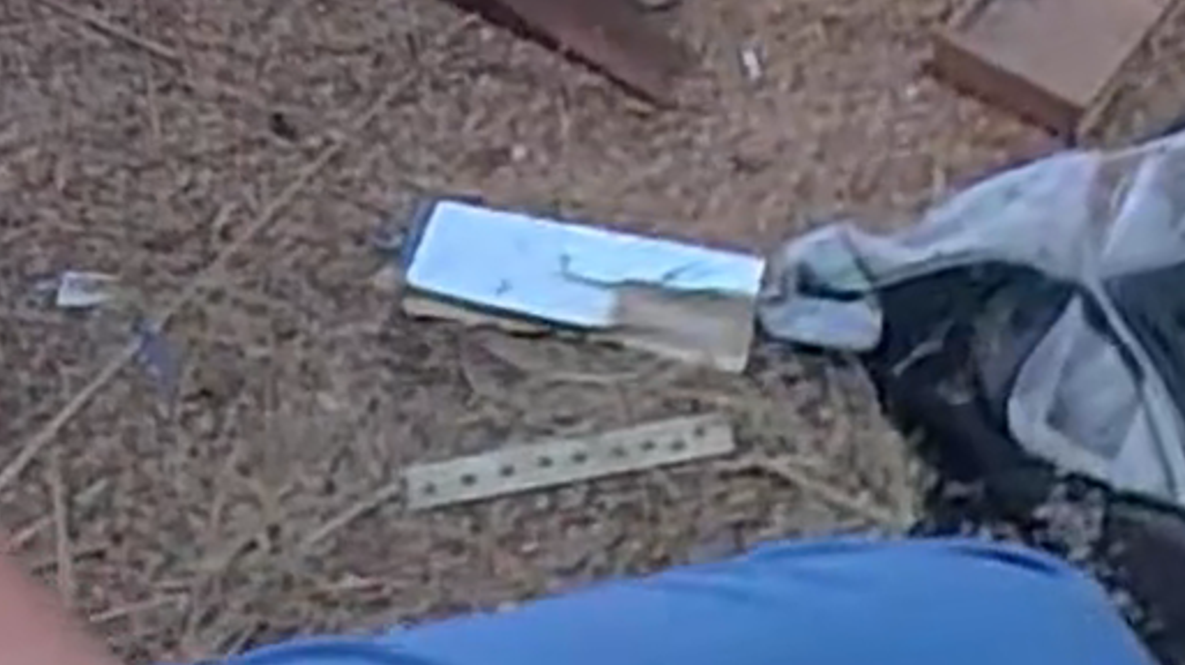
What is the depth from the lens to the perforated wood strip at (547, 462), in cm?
100.5
